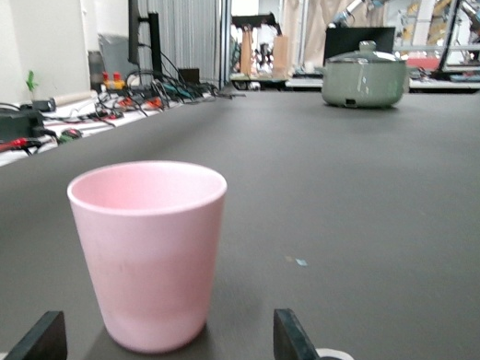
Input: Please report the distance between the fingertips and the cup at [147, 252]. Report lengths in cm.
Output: 4.5 centimeters away.
